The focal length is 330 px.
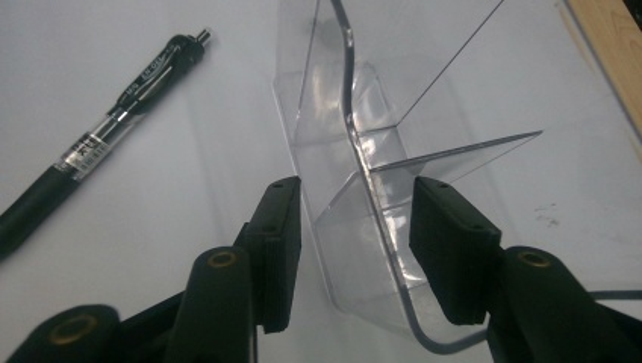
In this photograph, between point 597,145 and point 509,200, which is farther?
point 597,145

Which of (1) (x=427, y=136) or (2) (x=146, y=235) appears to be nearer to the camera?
(2) (x=146, y=235)

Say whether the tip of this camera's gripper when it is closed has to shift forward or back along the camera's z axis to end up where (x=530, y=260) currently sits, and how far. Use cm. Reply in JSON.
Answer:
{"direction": "back", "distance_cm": 4.6}

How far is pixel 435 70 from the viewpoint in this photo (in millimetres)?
200

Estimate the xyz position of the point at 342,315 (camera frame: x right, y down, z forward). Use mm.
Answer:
(10, 61, 149)

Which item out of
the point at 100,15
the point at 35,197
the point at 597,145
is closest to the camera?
the point at 35,197

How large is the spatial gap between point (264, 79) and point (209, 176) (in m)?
0.06

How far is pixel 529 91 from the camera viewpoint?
8.23 inches

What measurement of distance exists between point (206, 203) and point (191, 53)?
75 millimetres

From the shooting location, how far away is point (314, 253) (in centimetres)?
15.5

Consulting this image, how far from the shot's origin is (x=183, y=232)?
0.15 metres

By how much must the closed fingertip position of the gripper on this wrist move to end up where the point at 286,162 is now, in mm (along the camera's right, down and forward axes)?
(-26, -16, 53)

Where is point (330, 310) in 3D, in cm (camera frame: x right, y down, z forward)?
(0.4, 5.9, 14.9)

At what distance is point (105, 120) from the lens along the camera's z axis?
147 mm

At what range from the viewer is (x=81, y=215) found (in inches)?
5.56

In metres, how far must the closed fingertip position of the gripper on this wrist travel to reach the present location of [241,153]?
0.07

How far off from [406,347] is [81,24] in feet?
0.74

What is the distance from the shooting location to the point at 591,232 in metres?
0.19

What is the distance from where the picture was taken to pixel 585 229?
7.36 inches

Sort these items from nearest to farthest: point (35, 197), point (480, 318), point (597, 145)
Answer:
1. point (480, 318)
2. point (35, 197)
3. point (597, 145)

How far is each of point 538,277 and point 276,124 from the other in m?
0.14

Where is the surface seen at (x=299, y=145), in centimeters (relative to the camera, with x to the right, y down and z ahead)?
(-1.0, -1.7, 15.7)

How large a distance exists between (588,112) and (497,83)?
0.218 feet

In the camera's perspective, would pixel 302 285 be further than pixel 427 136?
No

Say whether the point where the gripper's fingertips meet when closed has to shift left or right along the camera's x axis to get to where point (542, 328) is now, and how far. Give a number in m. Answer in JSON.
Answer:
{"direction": "right", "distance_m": 0.026}

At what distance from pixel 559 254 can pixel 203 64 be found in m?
0.22

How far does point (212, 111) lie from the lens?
0.545 ft
